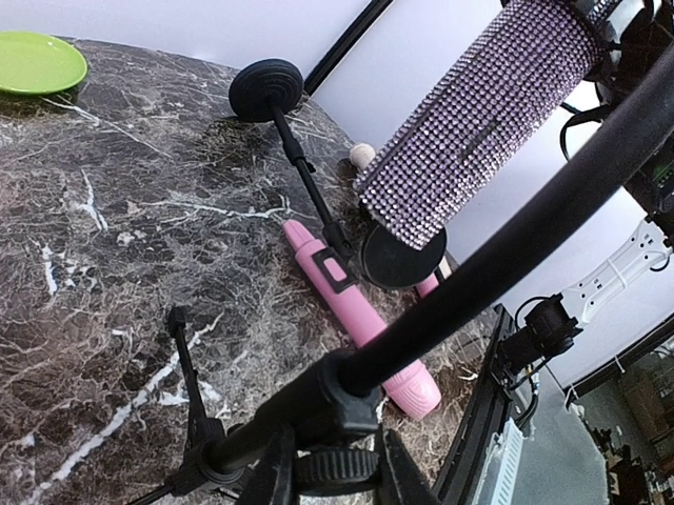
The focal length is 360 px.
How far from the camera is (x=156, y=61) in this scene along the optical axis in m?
0.460

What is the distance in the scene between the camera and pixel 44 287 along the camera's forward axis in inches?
7.24

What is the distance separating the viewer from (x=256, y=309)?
0.984 ft

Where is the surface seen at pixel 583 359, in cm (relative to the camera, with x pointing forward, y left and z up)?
(67.2, -59.6, -24.5)

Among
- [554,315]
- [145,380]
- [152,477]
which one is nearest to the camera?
[152,477]

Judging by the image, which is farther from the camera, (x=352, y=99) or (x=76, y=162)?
(x=352, y=99)

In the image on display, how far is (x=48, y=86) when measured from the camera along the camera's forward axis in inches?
10.62

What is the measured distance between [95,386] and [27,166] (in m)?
0.191

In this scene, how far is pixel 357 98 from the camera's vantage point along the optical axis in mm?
855

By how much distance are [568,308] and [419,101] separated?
1.838 ft

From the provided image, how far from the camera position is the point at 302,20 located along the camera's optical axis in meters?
0.682

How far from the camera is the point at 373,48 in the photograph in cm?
80.5

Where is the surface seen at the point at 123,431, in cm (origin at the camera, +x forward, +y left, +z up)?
(16.8, 11.8, -10.2)

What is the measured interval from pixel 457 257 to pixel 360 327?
531mm

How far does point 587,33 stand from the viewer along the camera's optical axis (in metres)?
0.082

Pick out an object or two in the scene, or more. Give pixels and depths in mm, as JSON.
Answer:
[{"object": "stand", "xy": [507, 240], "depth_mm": 69}]

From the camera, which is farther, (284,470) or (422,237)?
(422,237)

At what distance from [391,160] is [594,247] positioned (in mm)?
742
